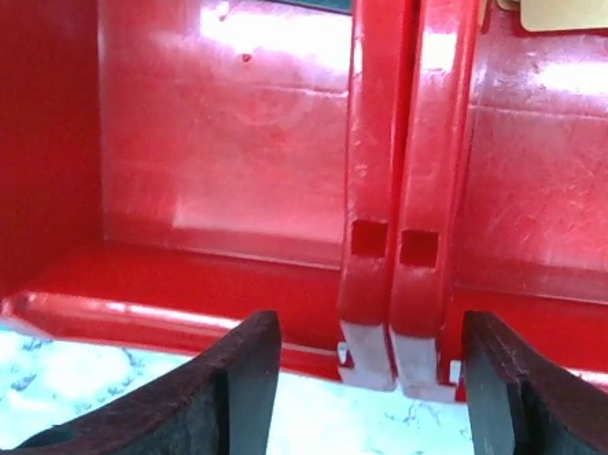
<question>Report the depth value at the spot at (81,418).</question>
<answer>8.7 centimetres</answer>
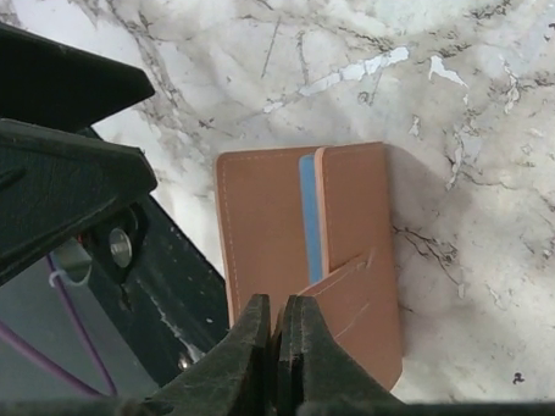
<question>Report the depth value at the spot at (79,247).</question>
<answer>46.4 centimetres</answer>
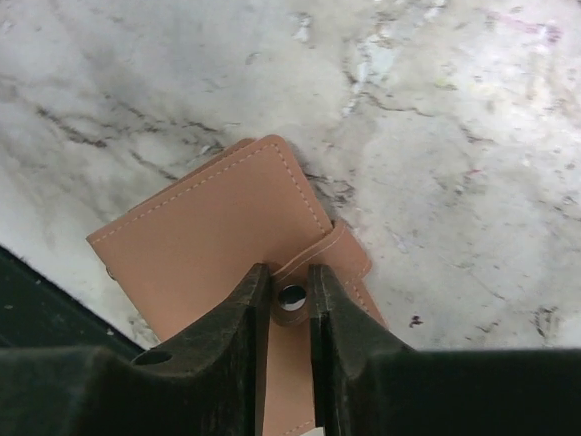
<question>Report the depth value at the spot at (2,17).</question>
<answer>16.3 centimetres</answer>
